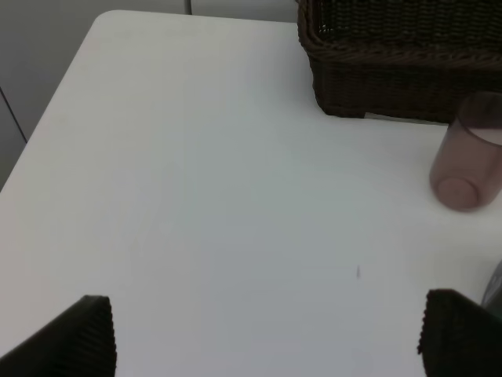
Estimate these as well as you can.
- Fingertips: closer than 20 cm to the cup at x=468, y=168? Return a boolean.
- false
